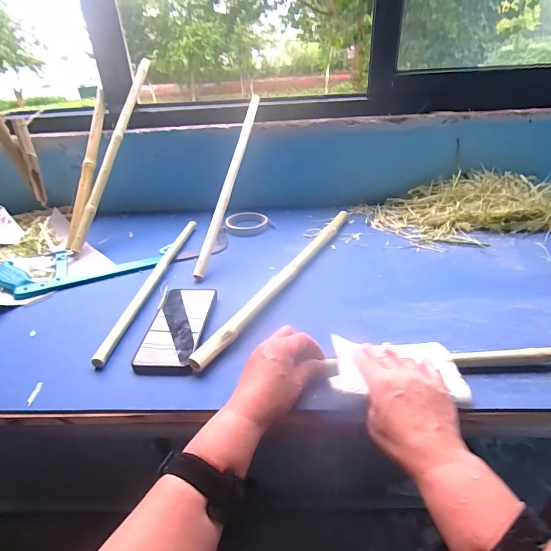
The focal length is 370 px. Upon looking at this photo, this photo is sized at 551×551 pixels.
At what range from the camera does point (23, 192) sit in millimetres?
897

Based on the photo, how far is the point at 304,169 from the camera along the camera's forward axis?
2.812ft

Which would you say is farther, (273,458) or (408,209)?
(273,458)

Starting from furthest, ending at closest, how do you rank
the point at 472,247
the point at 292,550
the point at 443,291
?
the point at 292,550, the point at 472,247, the point at 443,291

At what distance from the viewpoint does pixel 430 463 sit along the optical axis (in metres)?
0.307

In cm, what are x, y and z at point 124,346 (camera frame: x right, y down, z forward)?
(-20.6, 9.7, 50.7)

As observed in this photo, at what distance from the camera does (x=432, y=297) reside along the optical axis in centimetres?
57.3

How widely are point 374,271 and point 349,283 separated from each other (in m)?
0.061

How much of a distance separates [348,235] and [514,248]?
0.298m

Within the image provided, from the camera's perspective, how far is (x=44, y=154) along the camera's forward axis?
0.848 m

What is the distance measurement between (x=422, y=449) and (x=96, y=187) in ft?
2.482

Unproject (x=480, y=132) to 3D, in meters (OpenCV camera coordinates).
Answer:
(0.451, -0.316, 0.820)

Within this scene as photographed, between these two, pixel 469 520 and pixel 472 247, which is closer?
pixel 469 520

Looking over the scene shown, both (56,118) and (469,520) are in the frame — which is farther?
(56,118)

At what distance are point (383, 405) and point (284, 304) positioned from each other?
0.226 metres

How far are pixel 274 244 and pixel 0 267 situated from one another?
1.623ft

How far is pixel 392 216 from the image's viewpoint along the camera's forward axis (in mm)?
813

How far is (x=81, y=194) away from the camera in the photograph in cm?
77.1

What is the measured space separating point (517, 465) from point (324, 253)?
3.672ft

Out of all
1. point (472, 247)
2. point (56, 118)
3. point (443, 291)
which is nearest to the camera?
point (443, 291)

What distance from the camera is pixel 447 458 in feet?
1.008

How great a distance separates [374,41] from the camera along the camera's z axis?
78.9 cm

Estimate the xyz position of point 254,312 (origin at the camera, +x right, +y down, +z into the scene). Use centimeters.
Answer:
(-3.0, 5.2, 52.0)
